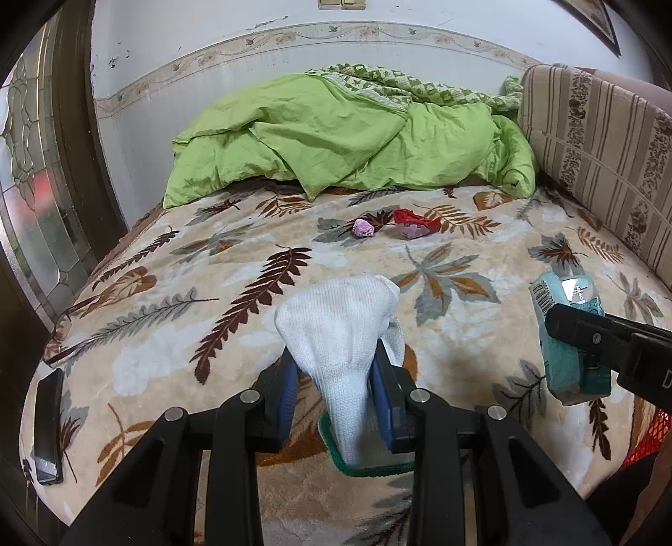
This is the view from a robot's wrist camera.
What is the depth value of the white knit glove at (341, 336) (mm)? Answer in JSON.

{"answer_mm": 102}

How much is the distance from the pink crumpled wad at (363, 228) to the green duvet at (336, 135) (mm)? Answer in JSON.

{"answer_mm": 288}

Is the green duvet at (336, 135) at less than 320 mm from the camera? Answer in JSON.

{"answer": false}

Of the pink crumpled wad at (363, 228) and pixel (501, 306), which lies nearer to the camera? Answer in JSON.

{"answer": "pixel (501, 306)"}

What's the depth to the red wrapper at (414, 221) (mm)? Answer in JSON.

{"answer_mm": 360}

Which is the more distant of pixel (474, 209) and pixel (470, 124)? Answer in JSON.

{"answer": "pixel (470, 124)"}

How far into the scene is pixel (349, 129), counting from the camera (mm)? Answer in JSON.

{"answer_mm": 536}

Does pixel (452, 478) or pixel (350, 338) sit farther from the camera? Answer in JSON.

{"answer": "pixel (350, 338)"}

